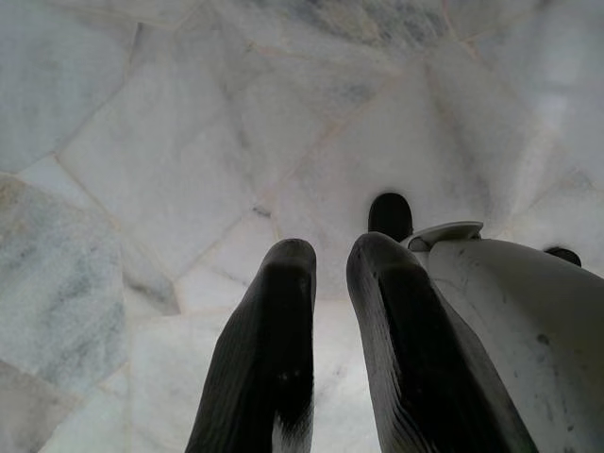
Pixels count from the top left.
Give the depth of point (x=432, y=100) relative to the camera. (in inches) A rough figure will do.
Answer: 26
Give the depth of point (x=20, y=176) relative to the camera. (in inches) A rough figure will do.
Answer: 28
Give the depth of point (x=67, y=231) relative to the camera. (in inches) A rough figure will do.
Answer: 28
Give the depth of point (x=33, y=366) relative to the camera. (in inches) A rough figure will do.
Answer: 29
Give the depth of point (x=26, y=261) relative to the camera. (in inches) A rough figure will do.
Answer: 28
